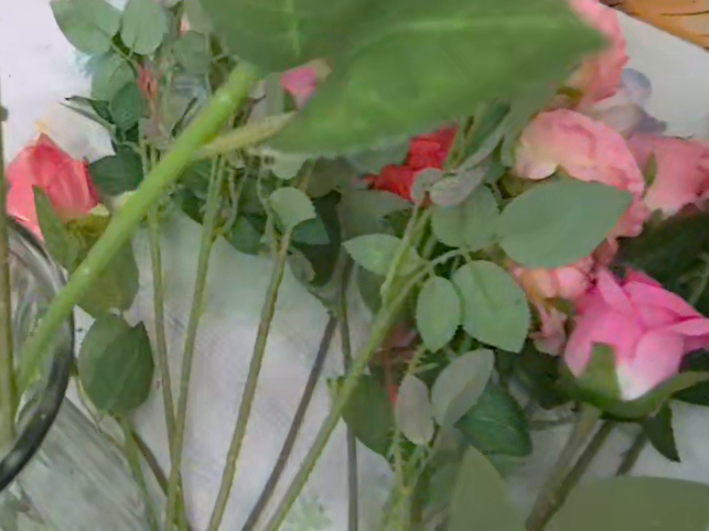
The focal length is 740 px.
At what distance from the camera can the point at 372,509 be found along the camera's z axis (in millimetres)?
393

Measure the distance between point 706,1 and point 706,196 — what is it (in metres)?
0.20

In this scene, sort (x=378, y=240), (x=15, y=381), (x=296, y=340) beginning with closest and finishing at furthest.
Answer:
(x=15, y=381) → (x=378, y=240) → (x=296, y=340)

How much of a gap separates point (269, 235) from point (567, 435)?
0.536ft

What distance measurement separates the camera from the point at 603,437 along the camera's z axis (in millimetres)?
416

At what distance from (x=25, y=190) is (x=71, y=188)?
1.08 inches

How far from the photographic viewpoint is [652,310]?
377 mm

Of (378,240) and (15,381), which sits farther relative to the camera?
(378,240)

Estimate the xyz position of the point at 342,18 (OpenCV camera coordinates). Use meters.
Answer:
(-0.002, -0.033, 0.111)

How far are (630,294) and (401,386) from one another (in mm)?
100

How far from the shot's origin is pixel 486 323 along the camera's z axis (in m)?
0.38

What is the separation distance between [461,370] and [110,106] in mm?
265

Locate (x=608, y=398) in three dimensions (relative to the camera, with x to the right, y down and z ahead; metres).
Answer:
(0.096, 0.050, 0.378)

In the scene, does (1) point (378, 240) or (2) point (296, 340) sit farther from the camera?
(2) point (296, 340)

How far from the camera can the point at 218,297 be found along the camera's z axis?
0.44 meters

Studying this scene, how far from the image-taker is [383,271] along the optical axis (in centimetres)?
38.6

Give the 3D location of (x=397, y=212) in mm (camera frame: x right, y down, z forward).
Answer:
(17, -26, 410)

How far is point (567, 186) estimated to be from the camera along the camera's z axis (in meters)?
0.39

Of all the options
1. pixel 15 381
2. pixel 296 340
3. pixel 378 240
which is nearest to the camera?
pixel 15 381

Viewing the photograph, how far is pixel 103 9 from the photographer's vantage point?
468 mm

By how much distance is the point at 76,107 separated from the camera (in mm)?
488

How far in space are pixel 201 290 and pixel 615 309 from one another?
190mm
